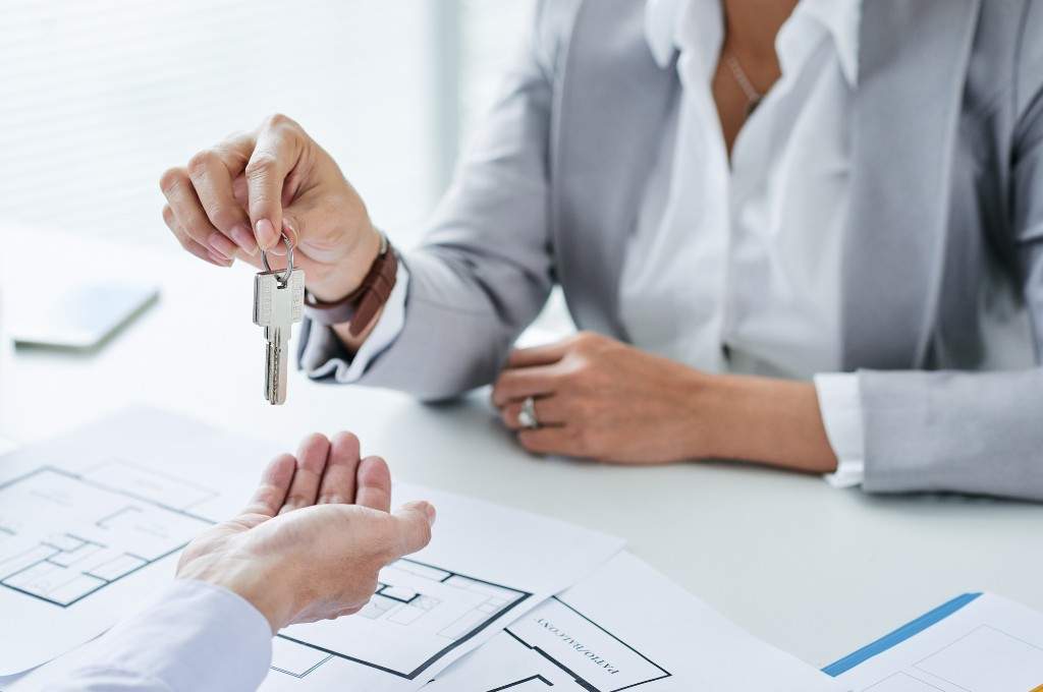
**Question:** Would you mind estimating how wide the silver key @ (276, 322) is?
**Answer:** 2.1 cm

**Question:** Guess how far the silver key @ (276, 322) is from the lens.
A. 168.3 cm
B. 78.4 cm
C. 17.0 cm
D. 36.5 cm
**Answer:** B

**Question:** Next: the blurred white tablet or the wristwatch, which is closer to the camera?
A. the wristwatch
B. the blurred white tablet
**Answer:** A

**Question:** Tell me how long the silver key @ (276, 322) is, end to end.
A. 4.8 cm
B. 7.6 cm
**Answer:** B

